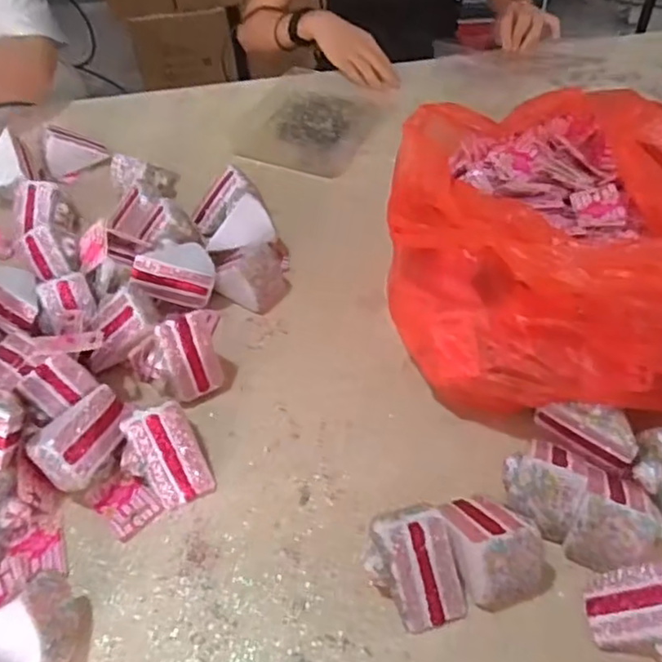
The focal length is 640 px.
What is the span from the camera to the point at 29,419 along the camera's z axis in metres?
0.608

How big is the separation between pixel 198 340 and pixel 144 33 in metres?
2.167

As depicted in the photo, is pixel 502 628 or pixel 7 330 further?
pixel 7 330

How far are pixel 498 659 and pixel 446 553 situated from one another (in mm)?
88

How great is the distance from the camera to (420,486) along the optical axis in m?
0.583

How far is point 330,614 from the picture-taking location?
0.516 meters

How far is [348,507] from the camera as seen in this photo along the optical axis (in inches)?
22.73

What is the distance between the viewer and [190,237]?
80.8 centimetres

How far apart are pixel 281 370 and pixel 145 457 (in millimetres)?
177

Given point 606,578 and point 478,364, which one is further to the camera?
point 478,364

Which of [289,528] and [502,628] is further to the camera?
[289,528]

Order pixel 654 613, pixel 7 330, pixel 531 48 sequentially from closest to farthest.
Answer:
1. pixel 654 613
2. pixel 7 330
3. pixel 531 48

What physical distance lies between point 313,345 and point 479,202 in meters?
0.239

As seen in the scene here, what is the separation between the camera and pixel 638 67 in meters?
1.100

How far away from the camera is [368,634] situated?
0.504 metres

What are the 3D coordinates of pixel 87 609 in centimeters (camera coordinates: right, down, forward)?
(-20.4, 23.3, 53.2)

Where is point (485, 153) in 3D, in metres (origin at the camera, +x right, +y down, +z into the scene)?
(0.202, -0.234, 0.839)

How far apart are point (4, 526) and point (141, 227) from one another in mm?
405

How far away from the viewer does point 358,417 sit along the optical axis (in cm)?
64.5

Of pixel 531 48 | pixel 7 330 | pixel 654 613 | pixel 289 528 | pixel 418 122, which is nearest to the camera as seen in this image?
pixel 654 613

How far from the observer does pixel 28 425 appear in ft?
1.999

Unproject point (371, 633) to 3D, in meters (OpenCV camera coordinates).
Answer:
(0.032, 0.239, 0.504)

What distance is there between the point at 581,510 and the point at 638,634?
9.3 cm
